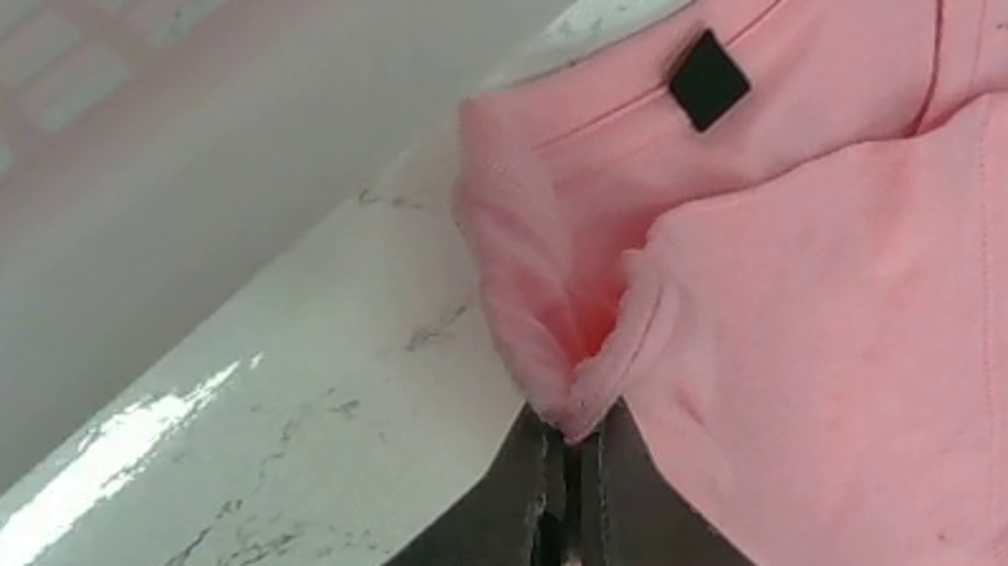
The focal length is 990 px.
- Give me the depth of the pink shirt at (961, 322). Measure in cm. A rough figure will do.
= 28
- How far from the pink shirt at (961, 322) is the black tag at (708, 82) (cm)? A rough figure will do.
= 12
